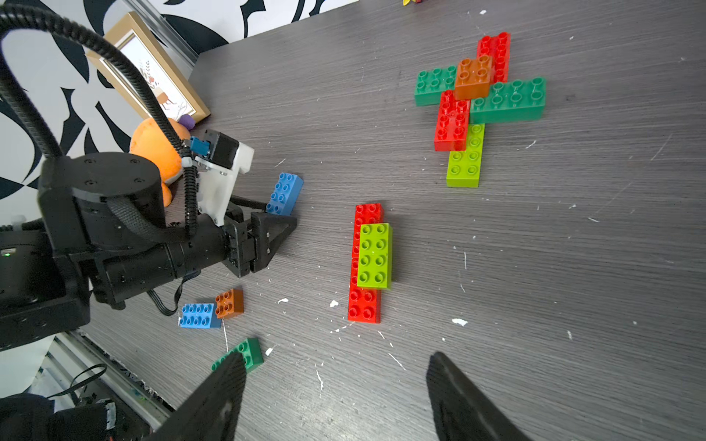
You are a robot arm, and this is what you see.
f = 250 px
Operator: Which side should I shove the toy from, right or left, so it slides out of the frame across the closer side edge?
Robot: right
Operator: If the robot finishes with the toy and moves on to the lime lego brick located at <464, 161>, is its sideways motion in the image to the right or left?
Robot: right
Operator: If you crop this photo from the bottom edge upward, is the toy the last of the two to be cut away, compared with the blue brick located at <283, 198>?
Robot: no
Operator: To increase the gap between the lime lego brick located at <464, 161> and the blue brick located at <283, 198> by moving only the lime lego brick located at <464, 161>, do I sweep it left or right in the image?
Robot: right
